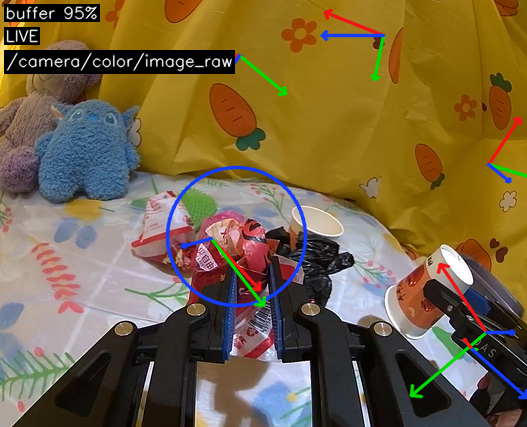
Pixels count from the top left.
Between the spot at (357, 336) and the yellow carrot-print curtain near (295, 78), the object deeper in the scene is the yellow carrot-print curtain near (295, 78).
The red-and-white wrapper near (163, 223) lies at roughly 24 centimeters from the camera.
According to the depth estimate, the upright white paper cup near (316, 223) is 30 centimeters from the camera.
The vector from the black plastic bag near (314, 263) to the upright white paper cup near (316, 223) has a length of 7 centimeters.
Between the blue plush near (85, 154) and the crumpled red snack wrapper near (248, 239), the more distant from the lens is the blue plush.
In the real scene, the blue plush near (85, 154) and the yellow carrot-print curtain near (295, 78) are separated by 41 centimeters, point to point.
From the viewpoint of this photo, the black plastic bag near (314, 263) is 23 centimeters away.
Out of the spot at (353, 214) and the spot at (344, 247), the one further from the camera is the spot at (353, 214).
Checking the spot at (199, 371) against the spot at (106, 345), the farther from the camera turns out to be the spot at (199, 371).
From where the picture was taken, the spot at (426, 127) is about 50 centimeters away.
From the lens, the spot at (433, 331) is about 26 centimeters away.
